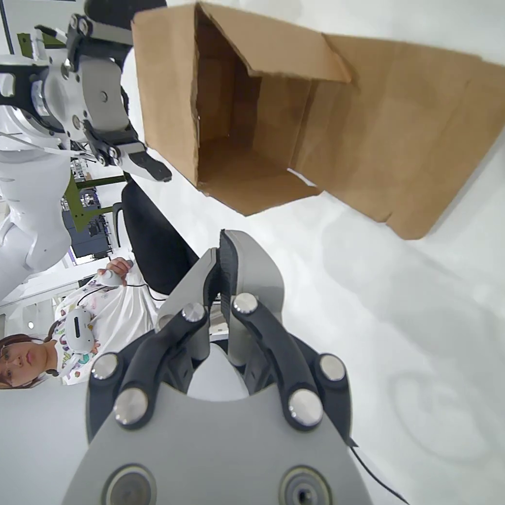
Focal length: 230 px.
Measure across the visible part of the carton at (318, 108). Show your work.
True size: about 9.1 cm
Edge pixels: (301, 199), (333, 34)
Apparent size = sqrt((333 - 301)^2 + (199 - 34)^2) = 168 px
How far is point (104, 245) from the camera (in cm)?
470.7
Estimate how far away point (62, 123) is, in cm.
20.1
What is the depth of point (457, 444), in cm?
12.4
